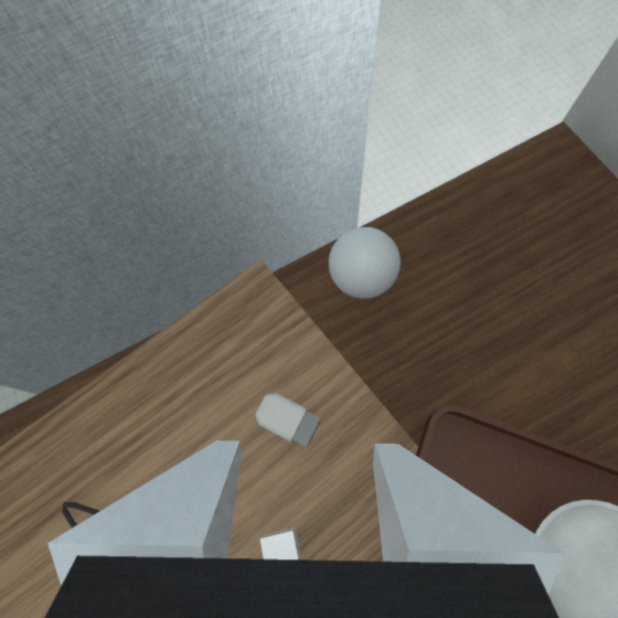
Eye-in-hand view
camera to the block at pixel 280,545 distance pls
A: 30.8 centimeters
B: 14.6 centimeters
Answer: A
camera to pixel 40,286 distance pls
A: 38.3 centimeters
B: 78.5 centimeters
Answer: B
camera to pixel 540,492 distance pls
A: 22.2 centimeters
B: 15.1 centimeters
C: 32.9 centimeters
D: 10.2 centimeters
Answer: C
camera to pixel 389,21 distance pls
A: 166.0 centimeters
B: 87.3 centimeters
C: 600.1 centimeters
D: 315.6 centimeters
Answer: A
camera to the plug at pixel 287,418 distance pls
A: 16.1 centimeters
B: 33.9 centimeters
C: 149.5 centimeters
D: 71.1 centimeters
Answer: B
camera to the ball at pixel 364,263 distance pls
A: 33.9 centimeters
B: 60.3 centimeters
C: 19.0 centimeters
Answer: A
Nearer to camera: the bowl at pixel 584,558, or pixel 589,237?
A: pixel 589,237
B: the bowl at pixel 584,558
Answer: B
